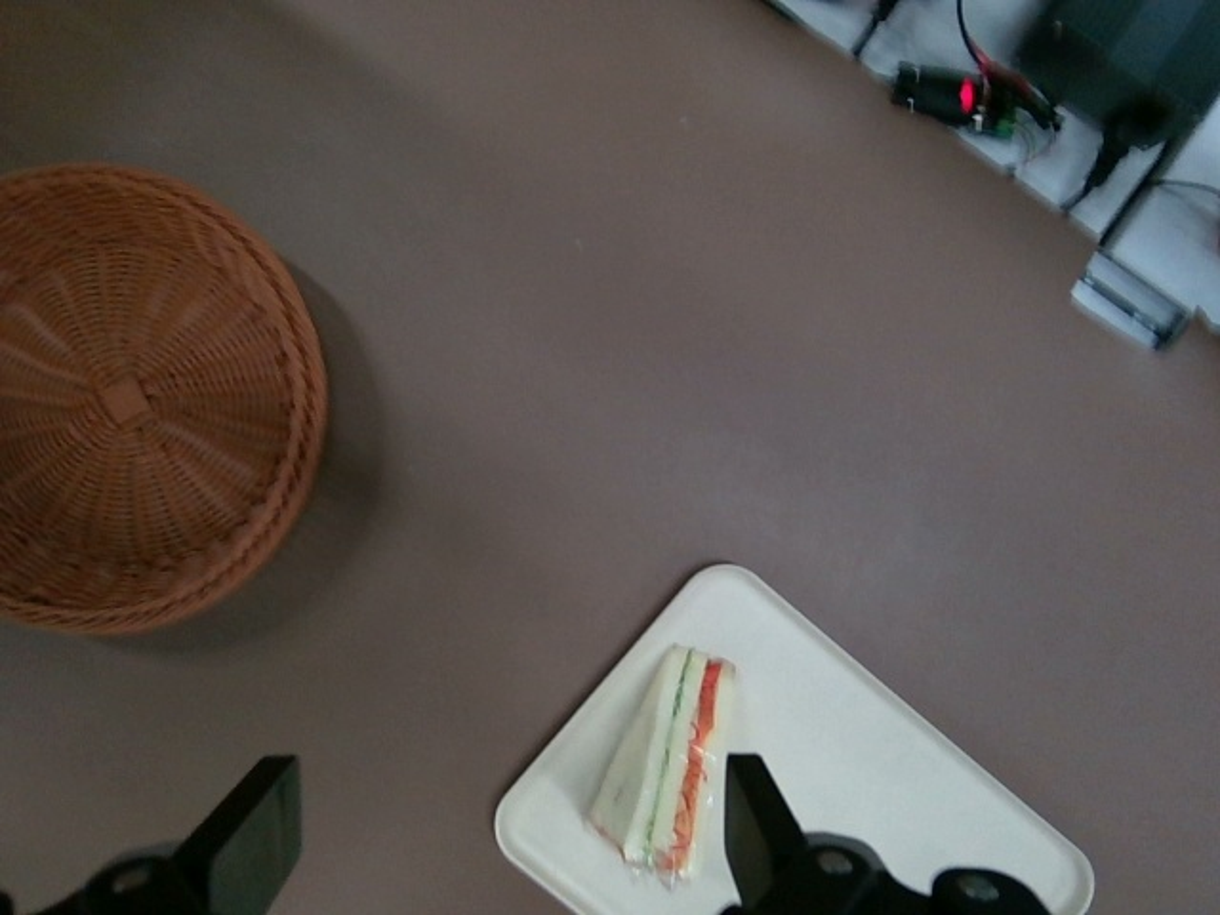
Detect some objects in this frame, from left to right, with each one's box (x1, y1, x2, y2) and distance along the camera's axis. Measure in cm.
brown wicker basket: [0, 164, 328, 633], 49.0 cm
white rectangular tray: [496, 566, 1094, 915], 52.2 cm
wrapped sandwich: [589, 646, 736, 883], 44.8 cm

